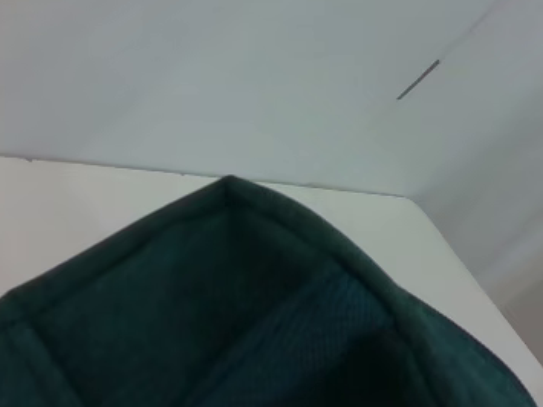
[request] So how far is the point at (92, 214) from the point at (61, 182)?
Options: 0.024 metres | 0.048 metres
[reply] 0.024 metres
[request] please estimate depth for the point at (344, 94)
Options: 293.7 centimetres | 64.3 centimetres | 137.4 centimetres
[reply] 64.3 centimetres
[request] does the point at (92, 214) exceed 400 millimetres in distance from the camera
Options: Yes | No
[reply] Yes
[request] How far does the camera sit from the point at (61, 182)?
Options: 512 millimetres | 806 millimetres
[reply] 512 millimetres
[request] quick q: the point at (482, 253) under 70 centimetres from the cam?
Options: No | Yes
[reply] No
